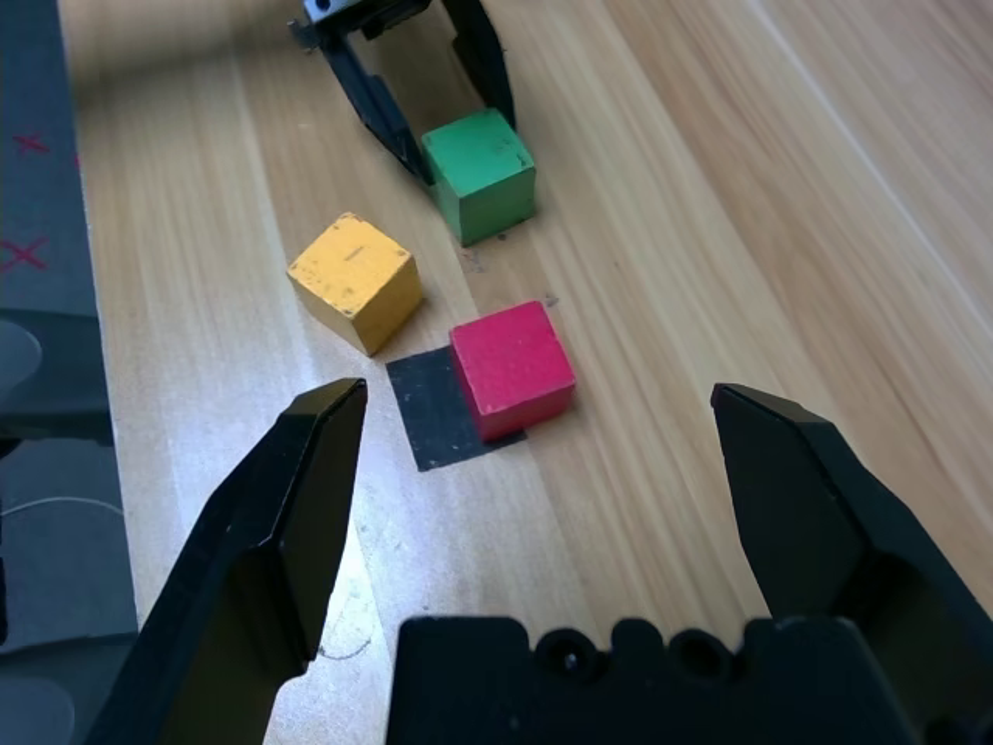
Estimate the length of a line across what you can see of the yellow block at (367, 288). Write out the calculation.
Physical size ≈ 5.1 cm
Opposite edges: (317, 239), (401, 322)
Size in pixels = sqrt((401 - 317)^2 + (322 - 239)^2) = 118 px
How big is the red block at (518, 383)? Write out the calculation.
Physical size ≈ 4.8 cm
Opposite edges: (493, 316), (534, 423)
Size in pixels = sqrt((534 - 493)^2 + (423 - 316)^2) = 115 px
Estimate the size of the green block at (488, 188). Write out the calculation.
Physical size ≈ 5.4 cm
Opposite edges: (459, 121), (505, 228)
Size in pixels = sqrt((505 - 459)^2 + (228 - 121)^2) = 116 px
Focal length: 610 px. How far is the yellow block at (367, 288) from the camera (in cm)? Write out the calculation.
Distance = focal length * physical size / size in pixels = 610 * 5.1 / 118 = 26.4 cm
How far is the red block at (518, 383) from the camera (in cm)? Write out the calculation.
Distance = focal length * physical size / size in pixels = 610 * 4.8 / 115 = 25.5 cm
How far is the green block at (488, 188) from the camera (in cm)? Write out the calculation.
Distance = focal length * physical size / size in pixels = 610 * 5.4 / 116 = 28.4 cm
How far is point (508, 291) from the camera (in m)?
0.30
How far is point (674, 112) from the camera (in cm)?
34.8
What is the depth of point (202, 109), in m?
0.33
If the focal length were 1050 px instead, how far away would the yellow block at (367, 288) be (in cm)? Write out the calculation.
Distance = focal length * physical size / size in pixels = 1050 * 5.1 / 118 = 45.4 cm
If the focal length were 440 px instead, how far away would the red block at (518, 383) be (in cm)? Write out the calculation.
Distance = focal length * physical size / size in pixels = 440 * 4.8 / 115 = 18.4 cm
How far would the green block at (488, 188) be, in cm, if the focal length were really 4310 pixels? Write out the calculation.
Distance = focal length * physical size / size in pixels = 4310 * 5.4 / 116 = 200.6 cm
